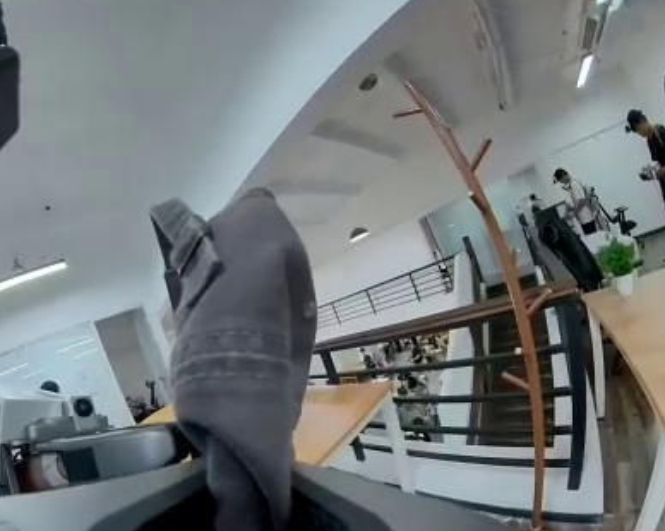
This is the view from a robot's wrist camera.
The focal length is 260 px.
What distance is the point at column 50, row 184 from the camera at? A rough figure will do. Reply in plain English. The camera sees the point at column 50, row 184 at a depth of 1.9 m.
How much more depth does the point at column 465, row 408 have than the point at column 218, row 178? A rough figure will do. Reply in plain English. The point at column 465, row 408 is more remote from the camera than the point at column 218, row 178 by 1.6 m.
distance camera the point at column 371, row 334
A rough figure will do. Reply in plain English. The estimated depth of the point at column 371, row 334 from the camera is 1.4 m.
In this image, which is closer: the point at column 444, row 192 or the point at column 105, row 393? Reply in plain English. Between the point at column 105, row 393 and the point at column 444, row 192, the nearer to the camera turns out to be the point at column 105, row 393.
Roughly how far is the point at column 105, row 393 from the point at column 371, row 334 in the actual scene? A rough figure will do. Reply in plain English. From the point at column 105, row 393 to the point at column 371, row 334 it is 4.1 m.
How far does the point at column 371, row 396 lie from the point of view of this shot? A rough figure will do. Reply in plain English. The distance between the lens and the point at column 371, row 396 is 1.1 m.
